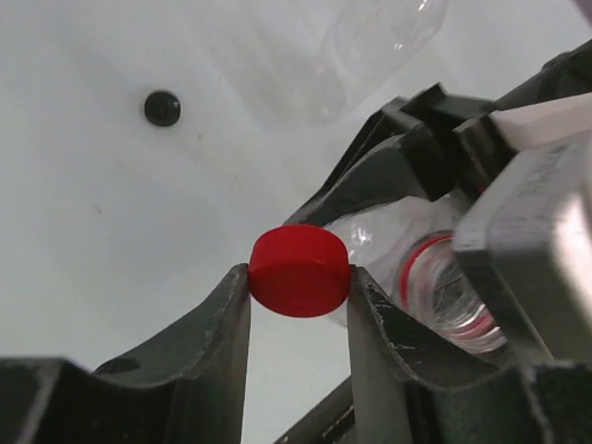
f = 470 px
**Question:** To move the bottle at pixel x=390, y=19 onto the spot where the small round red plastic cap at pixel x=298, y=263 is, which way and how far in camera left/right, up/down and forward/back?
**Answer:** left by 5.8 centimeters, down by 14.6 centimeters and back by 17.9 centimeters

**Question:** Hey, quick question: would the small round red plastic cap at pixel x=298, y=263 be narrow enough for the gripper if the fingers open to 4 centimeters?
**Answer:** yes

